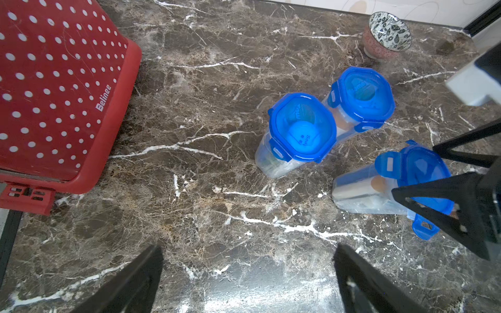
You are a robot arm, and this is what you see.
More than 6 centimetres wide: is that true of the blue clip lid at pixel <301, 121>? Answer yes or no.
yes
